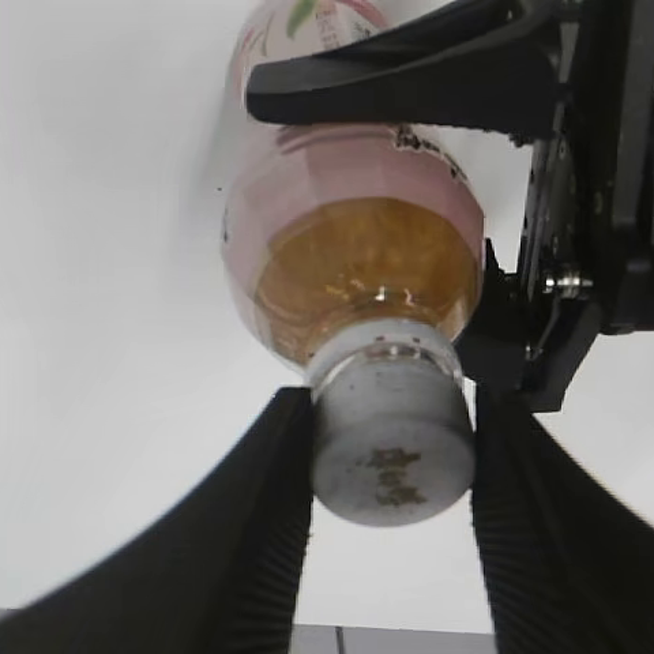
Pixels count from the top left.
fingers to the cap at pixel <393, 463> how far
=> 1.4cm
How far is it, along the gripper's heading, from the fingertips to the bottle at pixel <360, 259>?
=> 2.4cm
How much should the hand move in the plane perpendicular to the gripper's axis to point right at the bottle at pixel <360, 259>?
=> 0.6cm to the left and 2.6cm up
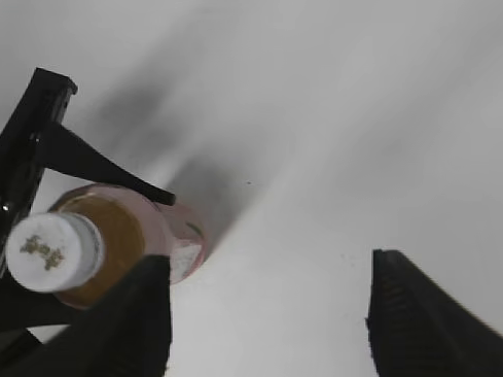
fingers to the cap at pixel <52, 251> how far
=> 10.0cm
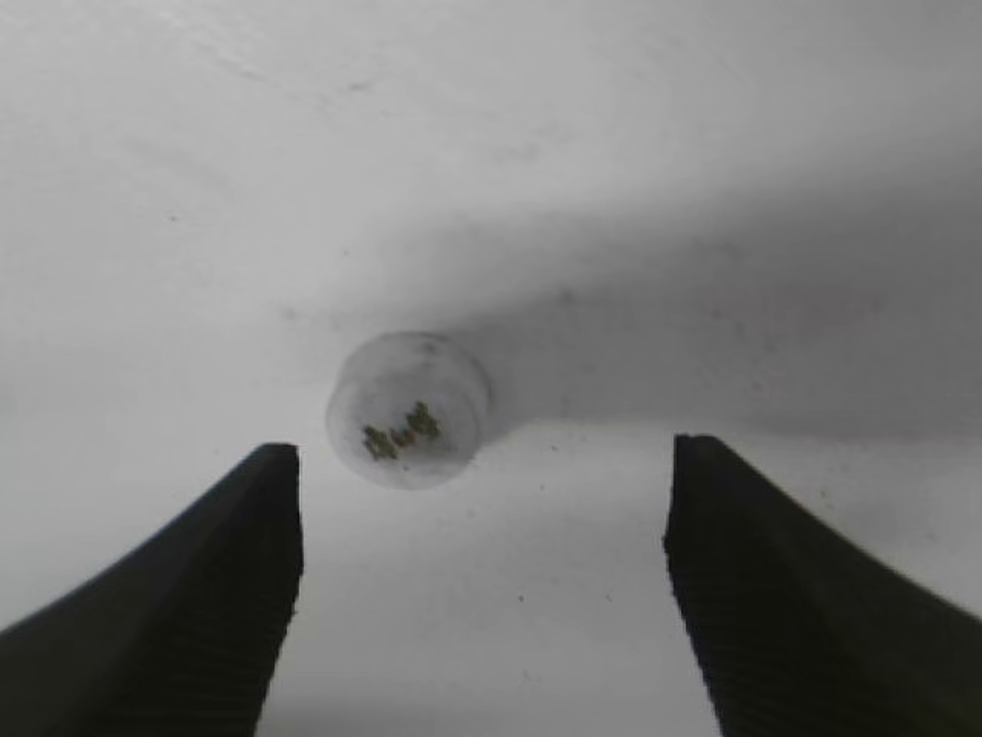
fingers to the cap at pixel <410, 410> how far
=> 3.7cm
